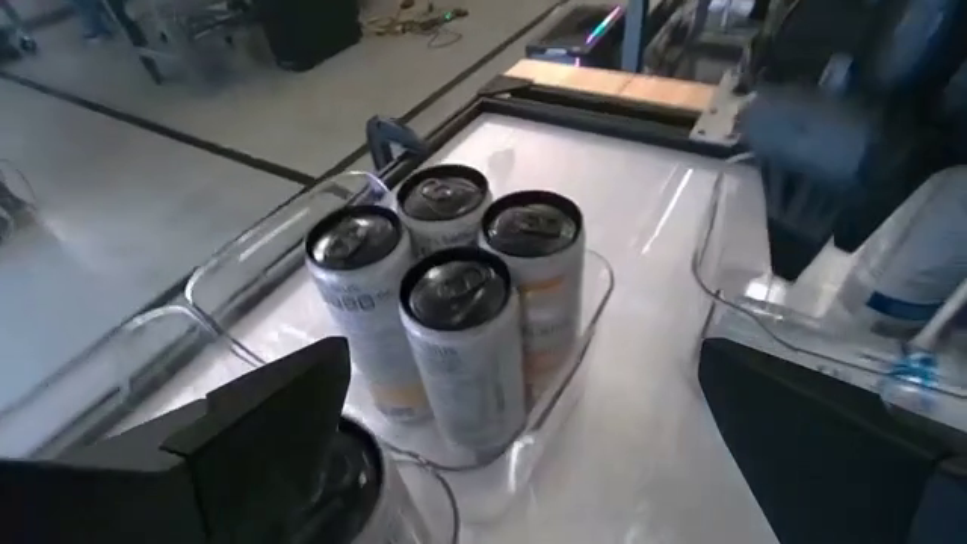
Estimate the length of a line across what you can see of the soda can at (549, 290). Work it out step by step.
Actual span ~ 10.3 cm
Opposite edges: (520, 193), (570, 356)
Span in pixels = sqrt((570 - 520)**2 + (356 - 193)**2) = 170 px
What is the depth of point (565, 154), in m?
0.605
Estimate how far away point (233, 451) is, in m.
0.065
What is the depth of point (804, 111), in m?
0.177
